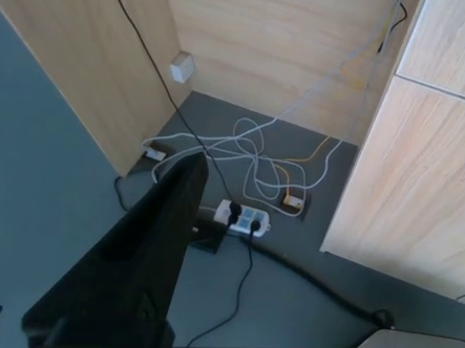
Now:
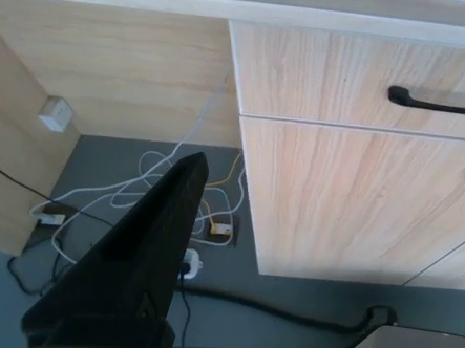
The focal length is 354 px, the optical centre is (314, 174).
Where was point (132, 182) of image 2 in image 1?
[226, 141]
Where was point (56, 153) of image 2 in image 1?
[172, 100]
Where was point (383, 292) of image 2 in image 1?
[432, 302]
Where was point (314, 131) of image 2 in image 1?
[452, 104]
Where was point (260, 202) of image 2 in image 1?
[365, 168]
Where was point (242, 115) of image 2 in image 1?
[398, 76]
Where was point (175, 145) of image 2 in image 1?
[271, 118]
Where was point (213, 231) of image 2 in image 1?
[286, 201]
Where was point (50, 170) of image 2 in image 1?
[165, 113]
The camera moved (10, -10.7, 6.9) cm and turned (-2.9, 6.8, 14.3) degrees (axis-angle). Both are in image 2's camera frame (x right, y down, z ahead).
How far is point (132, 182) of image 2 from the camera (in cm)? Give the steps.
In image 1: (226, 141)
Lens distortion: small
Corrected for the turn = (226, 141) rotated by (2.9, -6.8, -14.3) degrees = (172, 151)
Parallax in x = 172 - 132 = 40 px
Pixels from centre = 172 - 314 = -142 px
Depth = (focal length * move right - pixels from centre * move ahead) / parallax = (354 * 10 - (-142) * 6.9) / 40 = (3540 - (-979.8)) / 40 = 4519.8 / 40 = 113.0 cm
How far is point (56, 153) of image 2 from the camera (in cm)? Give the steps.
In image 1: (172, 100)
Lens distortion: small
Corrected for the turn = (172, 100) rotated by (2.9, -6.8, -14.3) degrees = (102, 122)
Parallax in x = 102 - 56 = 46 px
Pixels from centre = 102 - 314 = -212 px
Depth = (focal length * move right - pixels from centre * move ahead) / parallax = (354 * 10 - (-212) * 6.9) / 46 = (3540 - (-1462.8)) / 46 = 5002.8 / 46 = 108.8 cm
